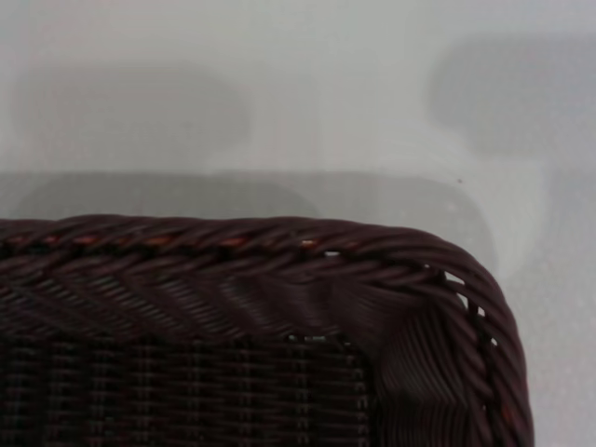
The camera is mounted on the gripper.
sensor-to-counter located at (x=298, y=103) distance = 31 cm
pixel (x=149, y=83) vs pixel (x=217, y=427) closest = pixel (x=217, y=427)
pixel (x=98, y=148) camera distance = 32 cm
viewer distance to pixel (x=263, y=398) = 27 cm
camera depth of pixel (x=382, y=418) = 26 cm
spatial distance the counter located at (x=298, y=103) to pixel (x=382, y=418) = 17 cm
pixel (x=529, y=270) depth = 28 cm
